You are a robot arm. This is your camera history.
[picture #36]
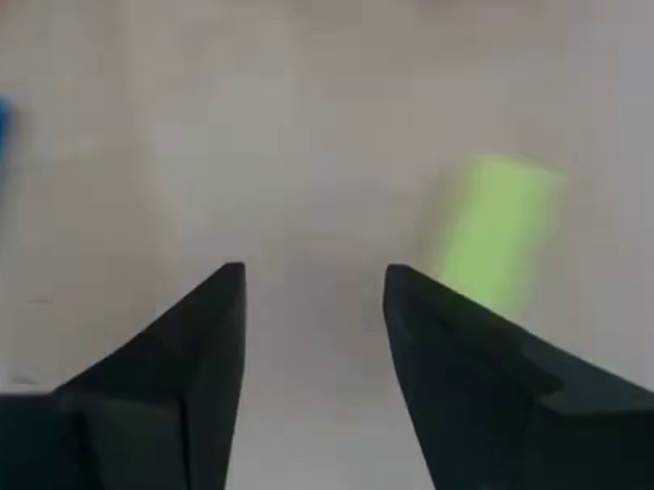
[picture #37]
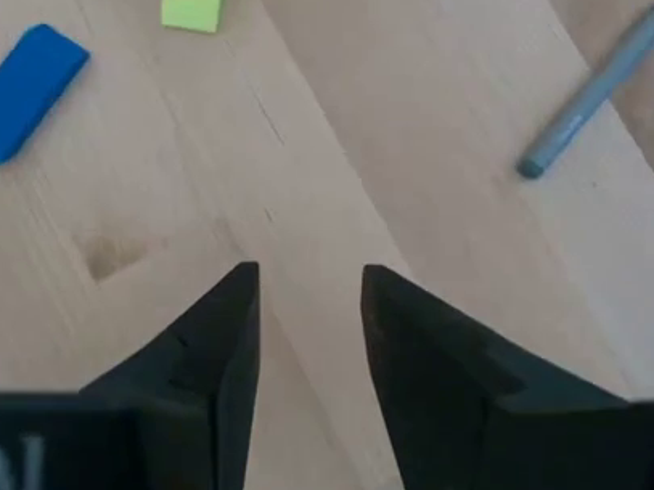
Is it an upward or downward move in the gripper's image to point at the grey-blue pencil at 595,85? up
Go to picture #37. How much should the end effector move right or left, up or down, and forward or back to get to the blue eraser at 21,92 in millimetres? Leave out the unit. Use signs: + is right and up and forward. [-90, 30, 82]
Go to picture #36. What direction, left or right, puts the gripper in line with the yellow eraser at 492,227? right
